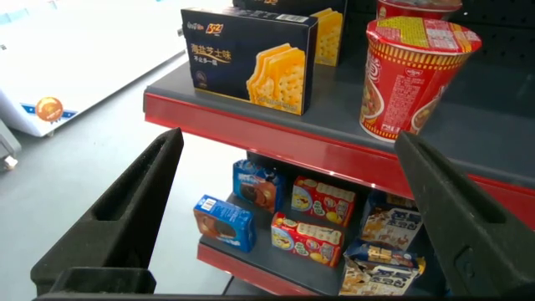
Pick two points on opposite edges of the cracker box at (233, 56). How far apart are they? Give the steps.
True size ≈ 13.9 cm
Opposite edges: (188, 51), (313, 66)
Size in pixels = √((313 − 188)² + (66 − 51)²) = 126 px
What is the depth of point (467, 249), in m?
0.083
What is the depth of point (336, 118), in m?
0.295
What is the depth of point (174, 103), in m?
0.324
